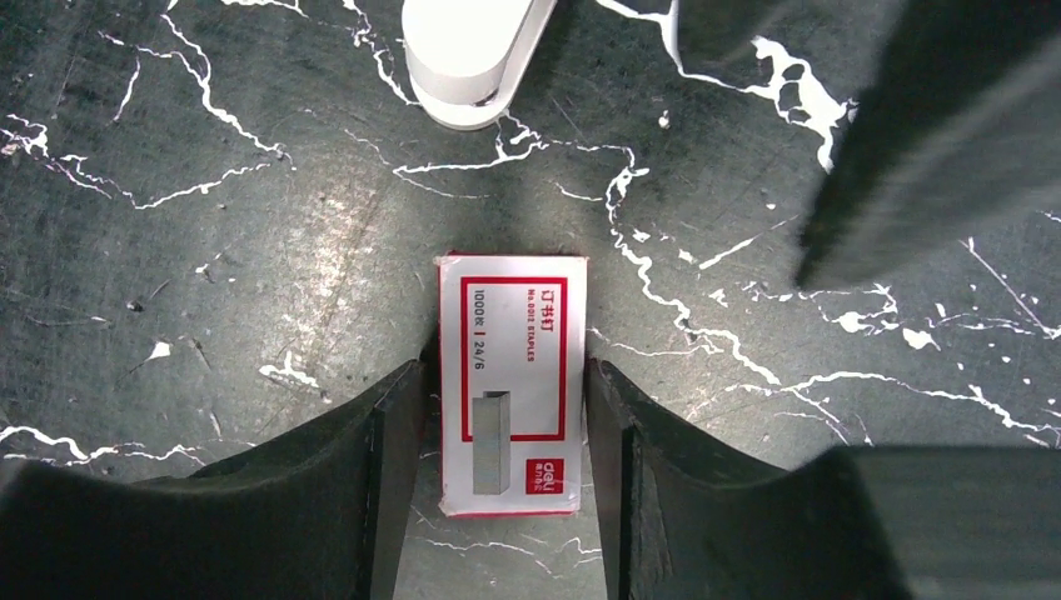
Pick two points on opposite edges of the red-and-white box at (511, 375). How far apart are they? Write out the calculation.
Real size: about 7.0 cm
Edge pixels: (511, 256), (511, 515)
Size in pixels = 515 - 256 = 259 px
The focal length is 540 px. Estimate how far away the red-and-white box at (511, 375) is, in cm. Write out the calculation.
Distance from the camera = focal length * real size / size in pixels = 540 * 7.0 / 259 = 14.6 cm
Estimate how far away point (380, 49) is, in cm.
14.1
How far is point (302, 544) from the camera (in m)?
0.07
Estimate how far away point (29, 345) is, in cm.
14.4
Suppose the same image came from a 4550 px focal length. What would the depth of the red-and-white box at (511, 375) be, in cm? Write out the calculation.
Distance from the camera = focal length * real size / size in pixels = 4550 * 7.0 / 259 = 123.0 cm
